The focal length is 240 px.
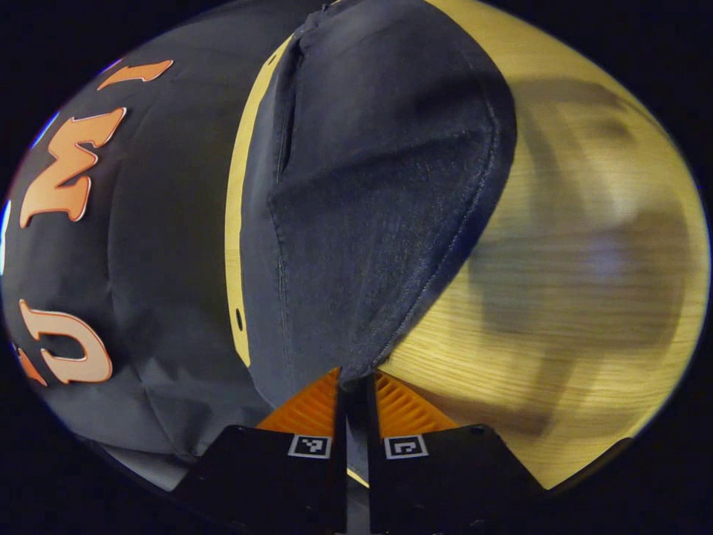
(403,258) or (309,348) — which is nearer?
(403,258)

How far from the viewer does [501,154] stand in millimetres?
72

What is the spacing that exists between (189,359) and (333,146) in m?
0.78

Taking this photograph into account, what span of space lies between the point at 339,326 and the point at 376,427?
0.10 metres

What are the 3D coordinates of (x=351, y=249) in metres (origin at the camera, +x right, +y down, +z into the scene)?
(-0.003, -0.013, 0.153)

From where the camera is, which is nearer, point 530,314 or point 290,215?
point 530,314

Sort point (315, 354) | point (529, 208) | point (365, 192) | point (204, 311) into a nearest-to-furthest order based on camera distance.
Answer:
point (529, 208) → point (365, 192) → point (315, 354) → point (204, 311)

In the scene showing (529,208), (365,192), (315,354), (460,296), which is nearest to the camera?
(529,208)

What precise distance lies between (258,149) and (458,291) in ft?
1.24

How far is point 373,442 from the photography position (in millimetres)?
63

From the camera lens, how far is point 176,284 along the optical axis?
548 mm

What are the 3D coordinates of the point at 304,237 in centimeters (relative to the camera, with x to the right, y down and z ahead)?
(-4.4, -2.9, 19.7)

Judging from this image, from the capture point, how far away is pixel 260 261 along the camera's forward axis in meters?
0.30

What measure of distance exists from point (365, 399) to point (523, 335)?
8.2cm

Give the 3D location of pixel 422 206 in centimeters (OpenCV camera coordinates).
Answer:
(3.2, -3.3, 10.8)

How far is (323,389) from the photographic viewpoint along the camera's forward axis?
0.11 metres

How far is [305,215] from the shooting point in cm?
19.3

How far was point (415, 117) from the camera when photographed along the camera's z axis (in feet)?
0.33

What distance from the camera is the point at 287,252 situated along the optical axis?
0.22m

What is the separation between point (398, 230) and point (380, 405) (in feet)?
0.33

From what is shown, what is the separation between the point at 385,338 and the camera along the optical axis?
0.423 ft

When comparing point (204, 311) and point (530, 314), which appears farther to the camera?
point (204, 311)

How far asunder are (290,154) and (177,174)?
22.80 inches
